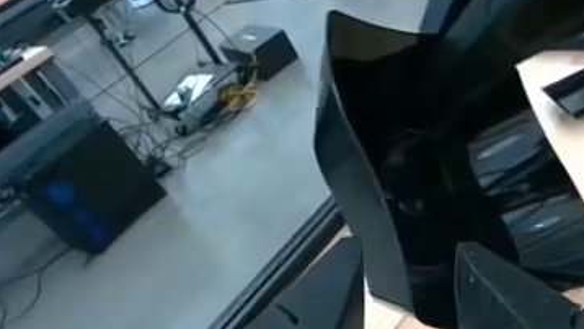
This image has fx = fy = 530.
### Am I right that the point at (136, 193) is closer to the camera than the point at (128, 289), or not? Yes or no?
No

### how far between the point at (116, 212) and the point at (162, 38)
2.23 m

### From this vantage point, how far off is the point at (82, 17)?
3.34 m

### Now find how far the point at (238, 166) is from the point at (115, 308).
0.86 m

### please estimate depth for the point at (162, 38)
4.50 m

